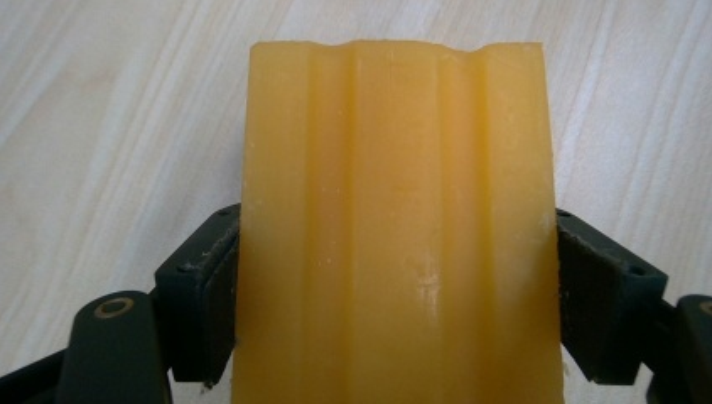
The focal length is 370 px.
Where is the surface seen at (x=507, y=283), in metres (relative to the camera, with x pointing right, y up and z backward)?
(0.030, -0.016, -0.073)

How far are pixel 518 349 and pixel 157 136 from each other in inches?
4.94

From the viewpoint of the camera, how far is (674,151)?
11.6cm

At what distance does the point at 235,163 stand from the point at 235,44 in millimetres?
43

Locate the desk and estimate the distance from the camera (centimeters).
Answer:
(108, 107), 12.9 centimeters

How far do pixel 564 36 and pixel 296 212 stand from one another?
112mm

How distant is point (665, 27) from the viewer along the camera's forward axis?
12.2 centimetres

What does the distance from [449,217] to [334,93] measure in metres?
0.035

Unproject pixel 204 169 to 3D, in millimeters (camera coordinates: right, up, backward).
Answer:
(-51, 11, -124)

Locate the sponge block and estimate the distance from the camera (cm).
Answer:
[395, 227], 7.2 cm

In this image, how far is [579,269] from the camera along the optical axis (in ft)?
0.239

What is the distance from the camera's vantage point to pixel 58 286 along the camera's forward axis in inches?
4.76

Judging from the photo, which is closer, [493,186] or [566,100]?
[493,186]

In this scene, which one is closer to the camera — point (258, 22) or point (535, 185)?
point (535, 185)

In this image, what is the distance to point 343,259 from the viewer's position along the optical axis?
72 mm

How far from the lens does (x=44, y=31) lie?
13.5 centimetres

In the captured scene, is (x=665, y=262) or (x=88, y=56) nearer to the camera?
(x=665, y=262)

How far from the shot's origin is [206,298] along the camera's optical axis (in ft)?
0.215

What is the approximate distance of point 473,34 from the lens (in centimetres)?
12.5
